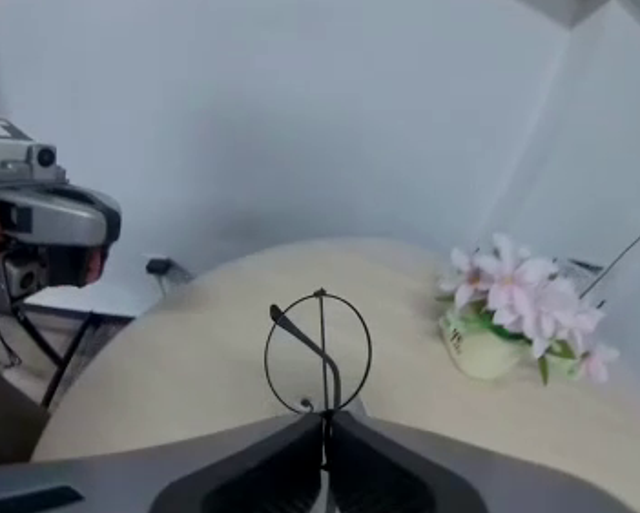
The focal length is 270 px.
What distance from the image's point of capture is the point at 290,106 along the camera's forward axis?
0.631 m

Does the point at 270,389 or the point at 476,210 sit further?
the point at 476,210

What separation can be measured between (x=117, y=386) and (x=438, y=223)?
89.2cm

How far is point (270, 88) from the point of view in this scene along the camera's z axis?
0.602 meters

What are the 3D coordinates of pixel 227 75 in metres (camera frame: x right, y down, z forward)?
(-0.221, -0.425, 0.577)

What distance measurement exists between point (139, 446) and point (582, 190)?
3.781 feet

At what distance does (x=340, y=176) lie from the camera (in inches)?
29.43

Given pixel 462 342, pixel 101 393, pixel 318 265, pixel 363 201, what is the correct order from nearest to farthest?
pixel 101 393
pixel 462 342
pixel 318 265
pixel 363 201

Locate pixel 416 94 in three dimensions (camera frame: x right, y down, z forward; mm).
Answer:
(235, -409, 614)

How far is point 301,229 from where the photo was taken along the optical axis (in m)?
0.841

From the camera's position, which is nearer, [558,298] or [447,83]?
[558,298]

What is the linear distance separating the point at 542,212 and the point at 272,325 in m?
0.852

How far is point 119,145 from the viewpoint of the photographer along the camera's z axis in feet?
2.130

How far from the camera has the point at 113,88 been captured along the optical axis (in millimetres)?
557

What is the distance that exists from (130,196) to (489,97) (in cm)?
105.6

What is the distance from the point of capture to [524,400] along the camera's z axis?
0.966 feet

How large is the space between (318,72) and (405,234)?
539 mm

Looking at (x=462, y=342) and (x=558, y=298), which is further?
(x=462, y=342)

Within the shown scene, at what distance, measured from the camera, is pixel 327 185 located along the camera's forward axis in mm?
762

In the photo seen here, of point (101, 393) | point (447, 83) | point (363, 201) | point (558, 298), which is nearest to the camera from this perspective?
point (558, 298)

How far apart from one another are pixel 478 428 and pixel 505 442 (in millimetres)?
42

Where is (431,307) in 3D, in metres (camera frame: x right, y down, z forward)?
(0.184, 0.083, 0.427)

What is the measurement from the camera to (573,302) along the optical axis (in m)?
0.211
